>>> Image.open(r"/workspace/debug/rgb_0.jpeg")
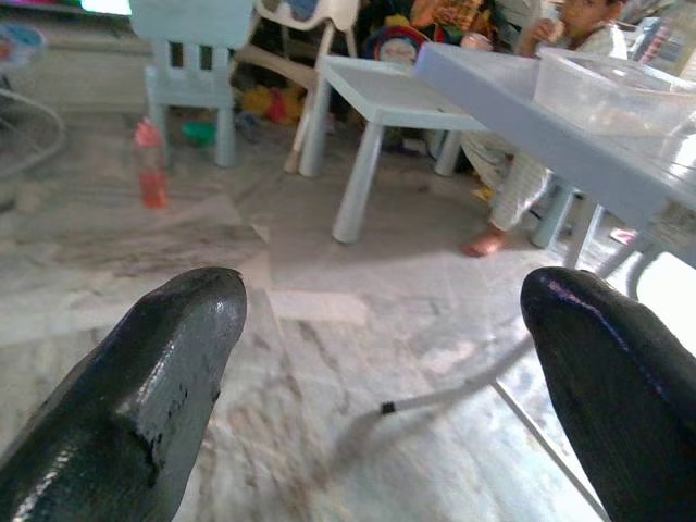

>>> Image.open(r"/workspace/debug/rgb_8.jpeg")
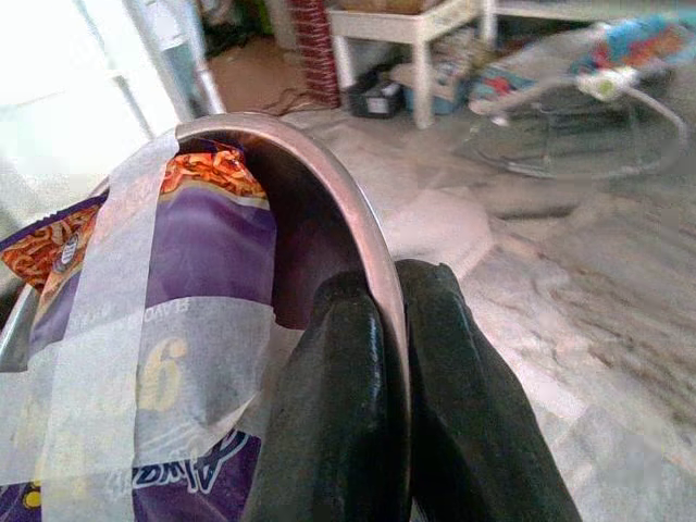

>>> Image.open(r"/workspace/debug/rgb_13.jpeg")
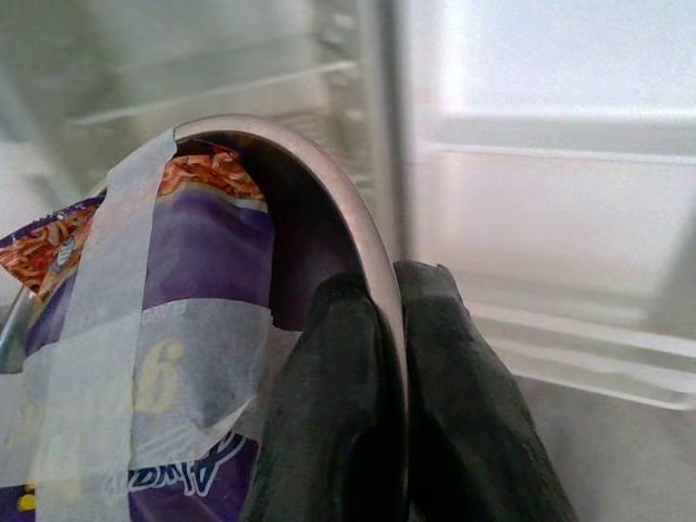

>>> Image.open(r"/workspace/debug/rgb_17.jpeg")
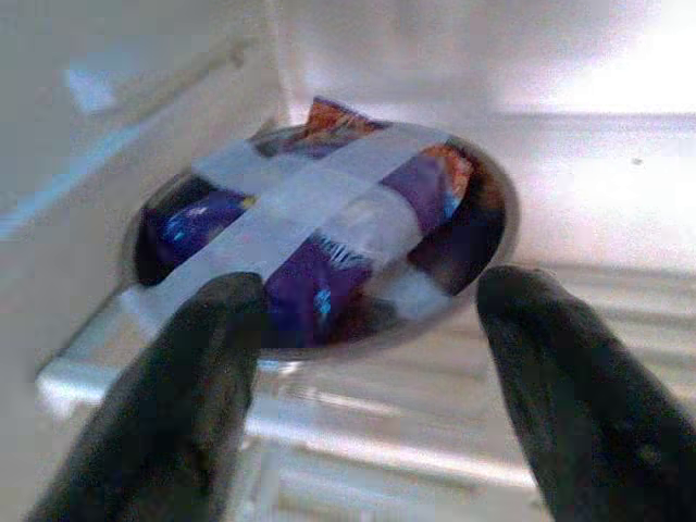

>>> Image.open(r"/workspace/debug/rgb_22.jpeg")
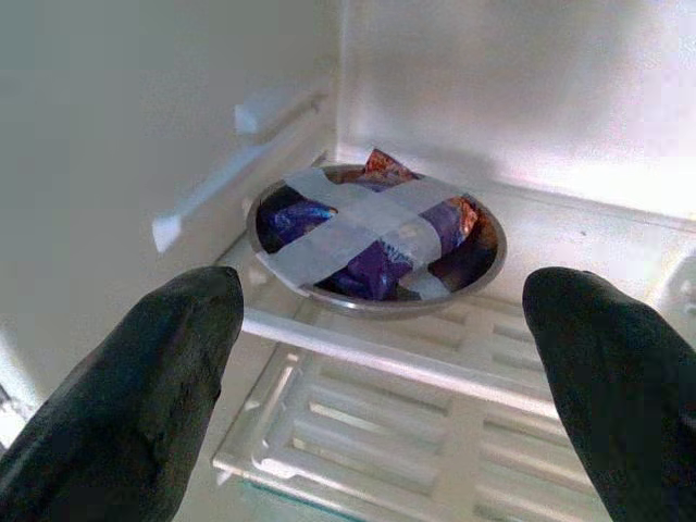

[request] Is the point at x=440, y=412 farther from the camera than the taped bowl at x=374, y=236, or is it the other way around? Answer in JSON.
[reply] {"value": "point at x=440, y=412"}
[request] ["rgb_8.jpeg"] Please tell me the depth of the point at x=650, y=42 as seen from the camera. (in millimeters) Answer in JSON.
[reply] {"value_mm": 1255}
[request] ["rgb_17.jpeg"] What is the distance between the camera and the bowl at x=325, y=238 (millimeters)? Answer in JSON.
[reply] {"value_mm": 143}
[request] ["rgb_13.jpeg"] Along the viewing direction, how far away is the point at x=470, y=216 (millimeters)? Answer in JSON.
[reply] {"value_mm": 510}
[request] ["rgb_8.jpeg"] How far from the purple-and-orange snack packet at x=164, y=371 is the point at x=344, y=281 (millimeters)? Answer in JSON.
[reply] {"value_mm": 42}
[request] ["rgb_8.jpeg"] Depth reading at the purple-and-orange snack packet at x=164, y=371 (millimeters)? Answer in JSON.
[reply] {"value_mm": 92}
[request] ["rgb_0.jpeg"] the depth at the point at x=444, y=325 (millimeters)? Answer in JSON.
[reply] {"value_mm": 1256}
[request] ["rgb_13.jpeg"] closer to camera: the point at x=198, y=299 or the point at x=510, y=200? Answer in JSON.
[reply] {"value": "point at x=198, y=299"}
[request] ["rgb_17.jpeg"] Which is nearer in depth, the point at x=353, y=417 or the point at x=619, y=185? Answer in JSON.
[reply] {"value": "point at x=353, y=417"}
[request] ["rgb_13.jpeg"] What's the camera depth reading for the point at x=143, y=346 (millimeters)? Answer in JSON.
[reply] {"value_mm": 96}
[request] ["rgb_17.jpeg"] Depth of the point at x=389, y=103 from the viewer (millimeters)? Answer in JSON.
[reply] {"value_mm": 300}
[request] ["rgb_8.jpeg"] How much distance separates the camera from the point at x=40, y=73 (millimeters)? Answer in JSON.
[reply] {"value_mm": 852}
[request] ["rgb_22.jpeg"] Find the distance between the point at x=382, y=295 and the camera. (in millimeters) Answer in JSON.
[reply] {"value_mm": 218}
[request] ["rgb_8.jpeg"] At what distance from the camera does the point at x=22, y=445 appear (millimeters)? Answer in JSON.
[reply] {"value_mm": 104}
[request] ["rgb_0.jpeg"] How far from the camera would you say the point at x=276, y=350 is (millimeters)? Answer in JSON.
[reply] {"value_mm": 1064}
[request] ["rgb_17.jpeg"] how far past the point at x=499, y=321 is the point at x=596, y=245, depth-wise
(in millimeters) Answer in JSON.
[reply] {"value_mm": 236}
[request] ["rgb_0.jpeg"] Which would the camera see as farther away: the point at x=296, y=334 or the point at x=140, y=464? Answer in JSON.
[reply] {"value": "point at x=296, y=334"}
